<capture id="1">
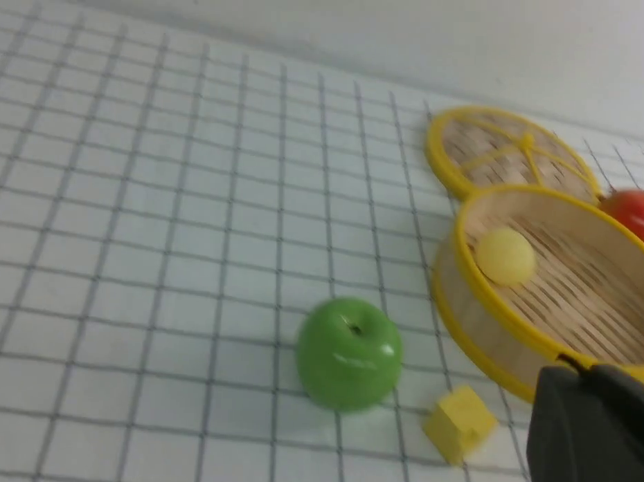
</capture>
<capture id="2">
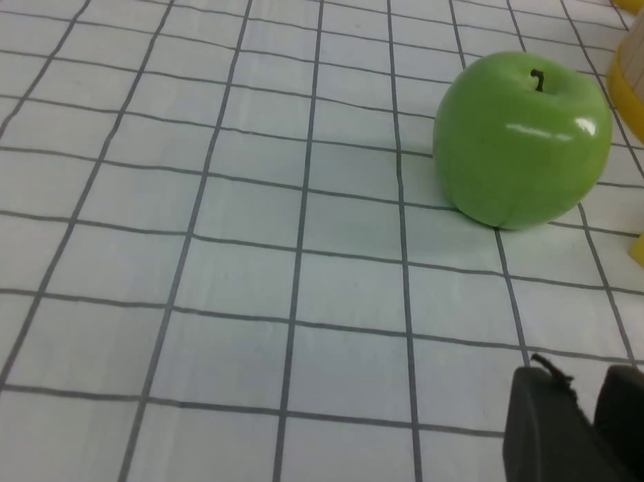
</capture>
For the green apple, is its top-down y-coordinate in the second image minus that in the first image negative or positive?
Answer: negative
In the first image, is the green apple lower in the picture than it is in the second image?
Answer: yes
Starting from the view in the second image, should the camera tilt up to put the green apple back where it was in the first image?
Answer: yes
